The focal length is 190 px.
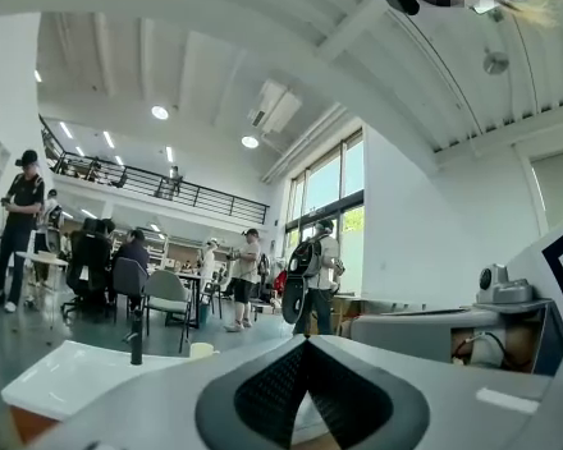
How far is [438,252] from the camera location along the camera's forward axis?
178.3cm

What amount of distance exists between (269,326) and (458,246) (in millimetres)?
3167

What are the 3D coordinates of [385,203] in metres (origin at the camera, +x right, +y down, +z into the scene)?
(1.588, -0.347, 2.681)

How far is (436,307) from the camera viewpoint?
161.7 centimetres

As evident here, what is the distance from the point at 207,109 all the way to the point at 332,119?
12.907 ft

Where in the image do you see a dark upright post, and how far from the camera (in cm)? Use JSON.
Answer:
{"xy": [136, 340], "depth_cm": 52.1}

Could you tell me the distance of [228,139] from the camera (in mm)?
6855

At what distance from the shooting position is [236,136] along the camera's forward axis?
6.62 meters

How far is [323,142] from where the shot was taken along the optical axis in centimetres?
476.2

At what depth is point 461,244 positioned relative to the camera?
155.0 cm

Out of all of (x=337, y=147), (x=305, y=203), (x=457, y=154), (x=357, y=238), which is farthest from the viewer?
(x=305, y=203)

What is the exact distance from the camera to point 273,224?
6.55m

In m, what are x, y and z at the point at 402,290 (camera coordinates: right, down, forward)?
(1.545, 0.840, 2.081)

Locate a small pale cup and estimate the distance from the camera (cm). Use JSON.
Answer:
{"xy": [201, 349], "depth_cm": 60.0}

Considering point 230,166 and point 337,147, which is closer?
point 337,147

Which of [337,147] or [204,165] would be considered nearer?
[337,147]

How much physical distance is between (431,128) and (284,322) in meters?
4.02

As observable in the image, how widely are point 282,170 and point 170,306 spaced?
5647mm

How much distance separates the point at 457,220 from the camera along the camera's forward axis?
64.66 inches
